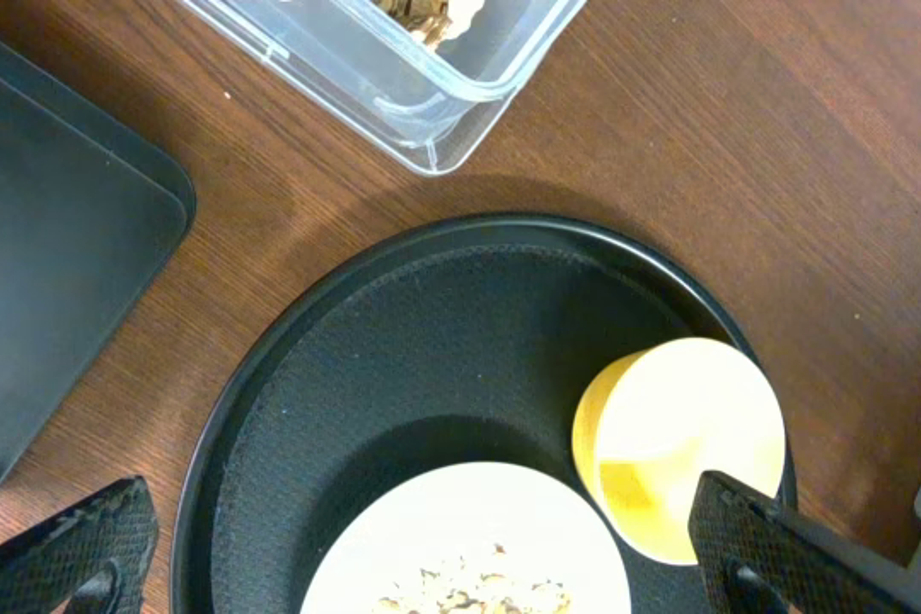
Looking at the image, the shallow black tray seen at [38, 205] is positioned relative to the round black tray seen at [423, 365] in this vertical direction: up.
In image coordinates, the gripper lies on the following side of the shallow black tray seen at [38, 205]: right.
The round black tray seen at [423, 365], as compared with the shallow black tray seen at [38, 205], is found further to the right in the image.
